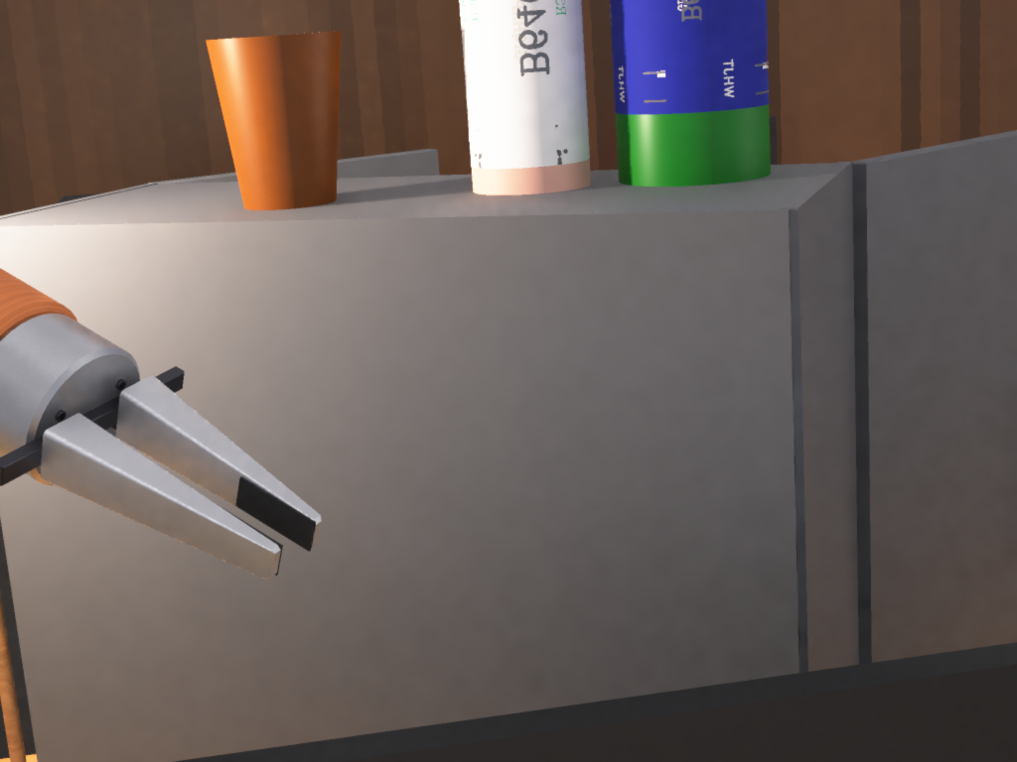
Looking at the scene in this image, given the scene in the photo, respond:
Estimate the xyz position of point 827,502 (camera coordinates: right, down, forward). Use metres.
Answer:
(0.175, 0.067, 0.831)

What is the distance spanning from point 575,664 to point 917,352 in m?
0.317

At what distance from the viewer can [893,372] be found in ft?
3.104

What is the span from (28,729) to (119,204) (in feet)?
2.886

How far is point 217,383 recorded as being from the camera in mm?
848

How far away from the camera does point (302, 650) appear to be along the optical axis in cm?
87.2

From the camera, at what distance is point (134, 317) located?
2.808 feet

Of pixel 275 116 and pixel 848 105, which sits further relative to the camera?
pixel 848 105

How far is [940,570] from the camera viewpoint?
1015 mm

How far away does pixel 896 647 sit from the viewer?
3.247 ft

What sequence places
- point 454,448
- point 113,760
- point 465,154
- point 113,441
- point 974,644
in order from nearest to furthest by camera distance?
1. point 113,441
2. point 454,448
3. point 113,760
4. point 974,644
5. point 465,154

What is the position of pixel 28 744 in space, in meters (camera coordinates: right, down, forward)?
(-0.517, 0.392, 1.631)

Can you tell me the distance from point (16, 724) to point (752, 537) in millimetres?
619

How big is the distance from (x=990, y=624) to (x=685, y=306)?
18.24 inches

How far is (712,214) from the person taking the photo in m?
0.731

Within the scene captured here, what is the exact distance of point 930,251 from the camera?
0.957 m

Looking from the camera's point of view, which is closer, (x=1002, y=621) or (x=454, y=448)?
(x=454, y=448)

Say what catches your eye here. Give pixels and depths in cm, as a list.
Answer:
- cup (281,116): 84.2 cm
